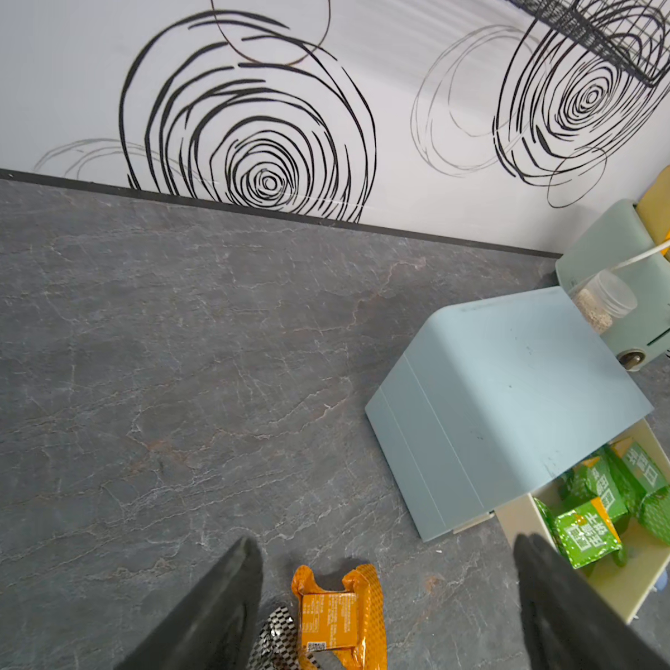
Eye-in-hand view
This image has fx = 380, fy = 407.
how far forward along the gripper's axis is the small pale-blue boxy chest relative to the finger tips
151mm.
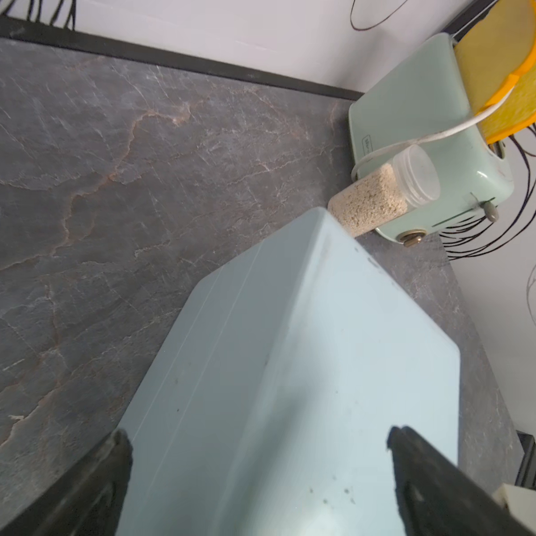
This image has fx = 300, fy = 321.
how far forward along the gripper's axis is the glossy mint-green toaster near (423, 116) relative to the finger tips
359mm.
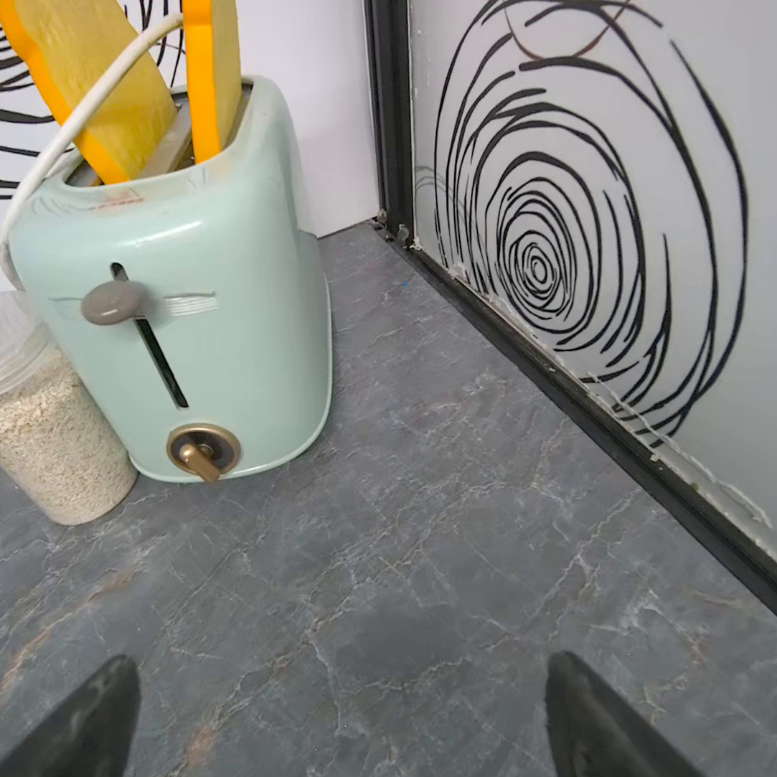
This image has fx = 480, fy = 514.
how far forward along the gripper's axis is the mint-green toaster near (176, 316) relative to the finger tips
140mm.
